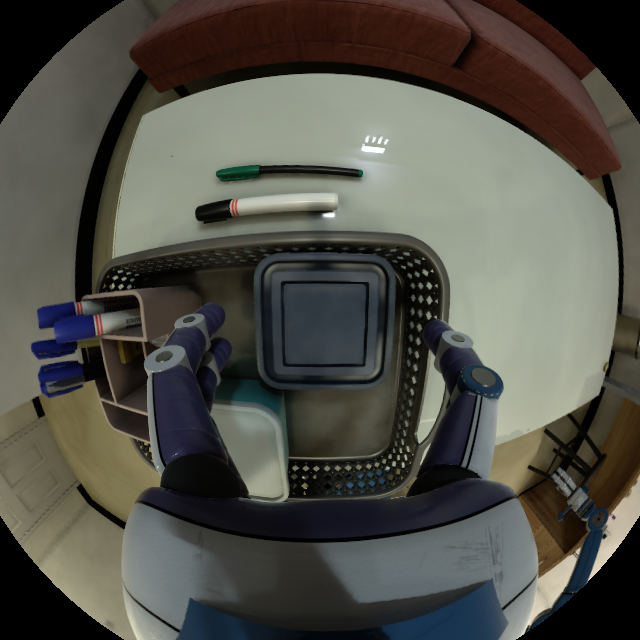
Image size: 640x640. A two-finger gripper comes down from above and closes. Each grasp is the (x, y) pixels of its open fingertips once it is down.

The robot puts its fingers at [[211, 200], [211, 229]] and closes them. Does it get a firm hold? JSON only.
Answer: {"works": false, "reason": "off_balance"}

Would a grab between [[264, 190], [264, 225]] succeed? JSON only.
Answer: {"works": true}

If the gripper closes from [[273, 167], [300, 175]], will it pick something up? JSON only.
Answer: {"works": false, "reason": "too_narrow"}

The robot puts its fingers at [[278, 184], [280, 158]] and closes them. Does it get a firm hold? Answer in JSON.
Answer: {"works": true}

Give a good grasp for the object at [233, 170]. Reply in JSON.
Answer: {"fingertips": [[285, 184], [288, 159]]}

